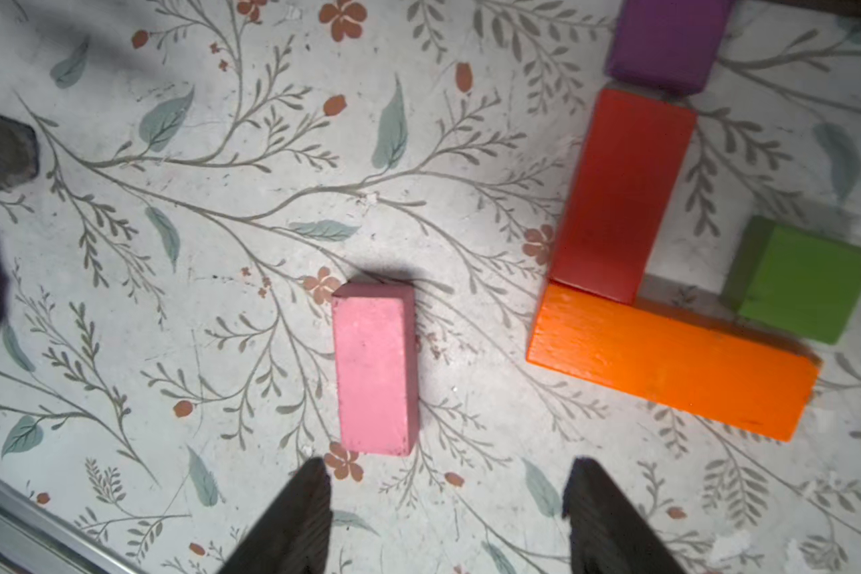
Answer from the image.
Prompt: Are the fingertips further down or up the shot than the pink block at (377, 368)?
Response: Down.

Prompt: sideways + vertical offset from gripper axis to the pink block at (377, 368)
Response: Left 3.0 cm, down 3.2 cm.

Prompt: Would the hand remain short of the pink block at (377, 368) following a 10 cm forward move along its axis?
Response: No.

